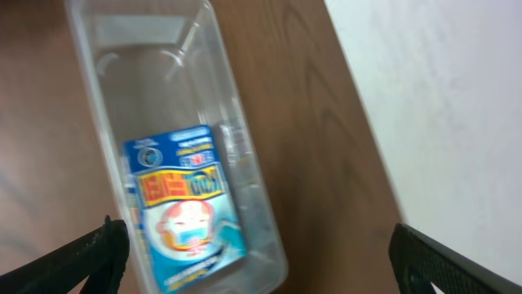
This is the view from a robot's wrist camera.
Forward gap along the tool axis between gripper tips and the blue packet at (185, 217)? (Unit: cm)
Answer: 16.6 cm
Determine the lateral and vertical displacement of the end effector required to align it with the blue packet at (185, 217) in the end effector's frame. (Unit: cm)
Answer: 8.4 cm to the left, 12.6 cm down
